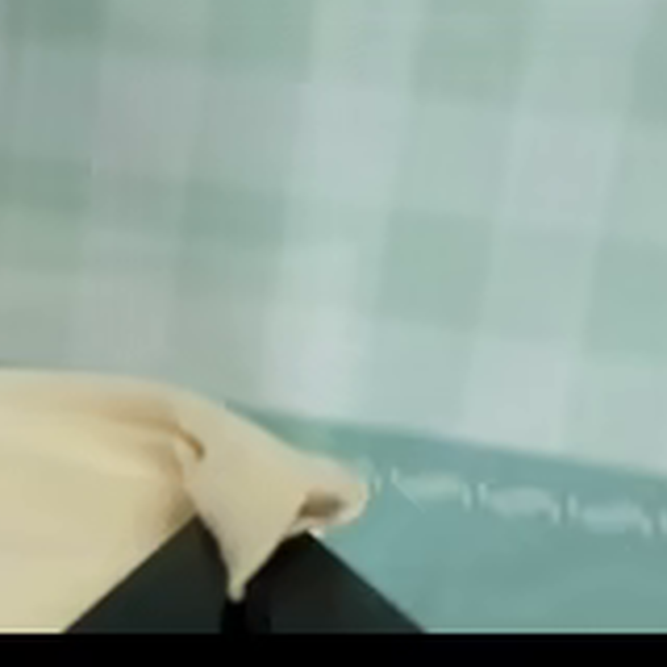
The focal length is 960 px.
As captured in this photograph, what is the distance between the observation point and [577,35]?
1.217ft

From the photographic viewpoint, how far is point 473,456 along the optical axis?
1.308 ft

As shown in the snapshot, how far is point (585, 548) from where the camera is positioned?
405 mm

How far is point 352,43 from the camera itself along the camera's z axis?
0.371 meters

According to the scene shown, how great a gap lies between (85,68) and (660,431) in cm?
27.1

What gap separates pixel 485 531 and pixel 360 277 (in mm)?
118

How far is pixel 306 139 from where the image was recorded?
377mm

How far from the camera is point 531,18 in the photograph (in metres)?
0.371

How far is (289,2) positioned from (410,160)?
0.077 metres

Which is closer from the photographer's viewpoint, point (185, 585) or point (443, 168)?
point (185, 585)

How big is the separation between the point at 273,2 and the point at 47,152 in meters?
0.107

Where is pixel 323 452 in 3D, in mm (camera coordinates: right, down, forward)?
(-4, 49, 399)

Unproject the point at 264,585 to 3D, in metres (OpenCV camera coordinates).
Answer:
(-0.012, 0.042, 0.160)

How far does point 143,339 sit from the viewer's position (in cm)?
39.0

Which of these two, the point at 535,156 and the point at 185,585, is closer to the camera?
the point at 185,585

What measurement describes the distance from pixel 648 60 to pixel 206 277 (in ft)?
0.611

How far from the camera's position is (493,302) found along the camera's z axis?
389mm

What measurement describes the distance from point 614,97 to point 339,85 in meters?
0.103

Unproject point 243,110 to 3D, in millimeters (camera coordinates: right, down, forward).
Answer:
(-35, -88, 375)

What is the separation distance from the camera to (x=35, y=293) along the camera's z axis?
38.6cm
